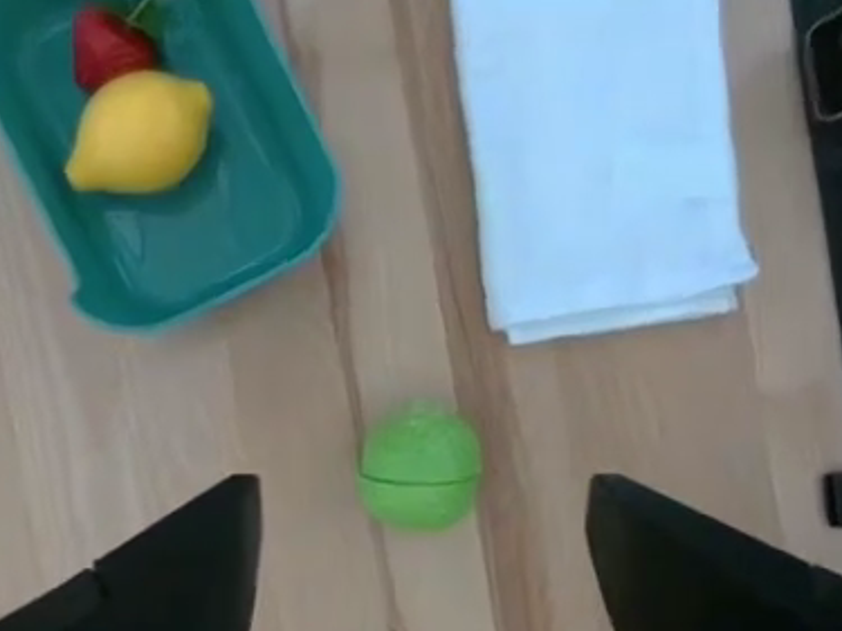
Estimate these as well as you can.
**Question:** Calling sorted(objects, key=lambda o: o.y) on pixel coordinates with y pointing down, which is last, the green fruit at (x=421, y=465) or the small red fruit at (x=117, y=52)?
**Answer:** the green fruit

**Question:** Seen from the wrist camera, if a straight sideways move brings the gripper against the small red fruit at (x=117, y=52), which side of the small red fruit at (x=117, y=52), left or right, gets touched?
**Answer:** right

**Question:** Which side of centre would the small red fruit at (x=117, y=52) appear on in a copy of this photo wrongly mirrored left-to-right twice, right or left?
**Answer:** left

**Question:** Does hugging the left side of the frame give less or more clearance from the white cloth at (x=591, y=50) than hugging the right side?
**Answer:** more

